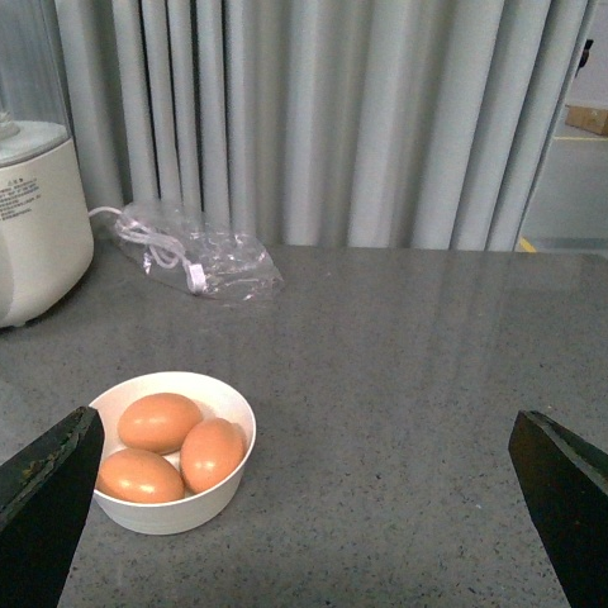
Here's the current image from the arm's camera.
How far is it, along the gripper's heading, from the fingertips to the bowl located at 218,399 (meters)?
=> Around 0.210 m.
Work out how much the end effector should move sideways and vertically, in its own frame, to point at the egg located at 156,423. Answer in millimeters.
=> Left: 77 mm, down: 169 mm.
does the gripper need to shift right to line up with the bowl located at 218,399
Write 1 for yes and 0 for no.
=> 0
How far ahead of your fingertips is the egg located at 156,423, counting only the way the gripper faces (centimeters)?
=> Around 18.3 cm.
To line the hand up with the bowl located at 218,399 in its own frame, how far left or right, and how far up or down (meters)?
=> Left: 0.036 m, down: 0.171 m.
